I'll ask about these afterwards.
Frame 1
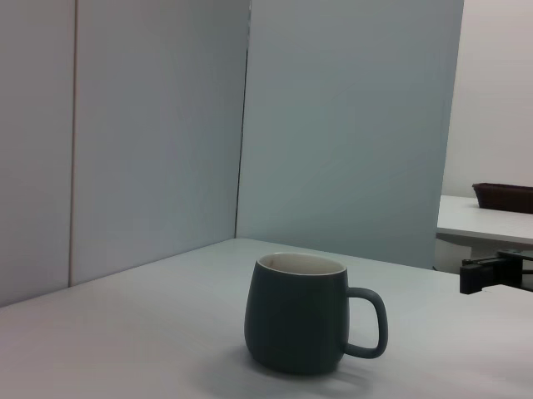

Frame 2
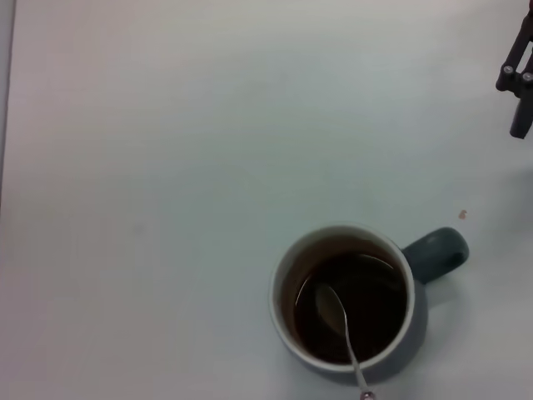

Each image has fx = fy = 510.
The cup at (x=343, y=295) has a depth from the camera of 35.1 cm.
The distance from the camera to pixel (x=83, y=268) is 43.0 cm.
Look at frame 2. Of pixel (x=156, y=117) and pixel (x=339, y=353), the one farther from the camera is pixel (x=156, y=117).
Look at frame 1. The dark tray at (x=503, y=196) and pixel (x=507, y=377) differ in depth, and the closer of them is pixel (x=507, y=377).
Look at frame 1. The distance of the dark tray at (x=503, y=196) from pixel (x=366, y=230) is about 124.9 cm.
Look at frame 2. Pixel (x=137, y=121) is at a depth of 46.5 cm.
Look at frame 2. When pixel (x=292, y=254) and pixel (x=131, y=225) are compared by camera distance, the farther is pixel (x=131, y=225).
